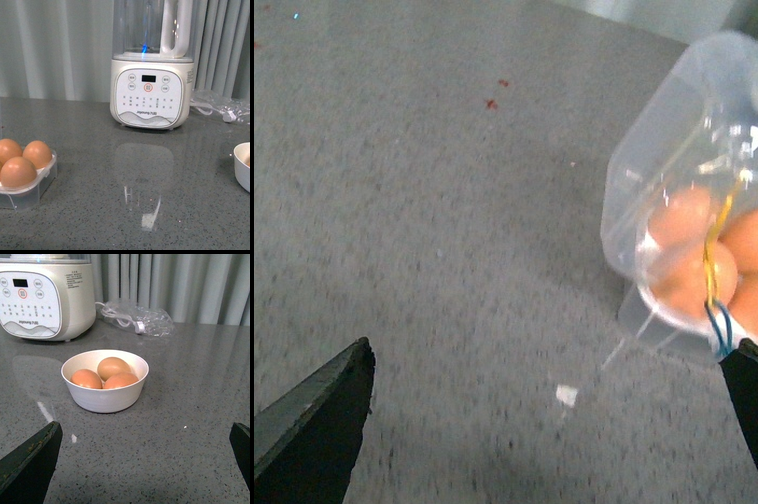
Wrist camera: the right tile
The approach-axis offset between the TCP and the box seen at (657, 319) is 97 mm.
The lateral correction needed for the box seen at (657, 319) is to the right.
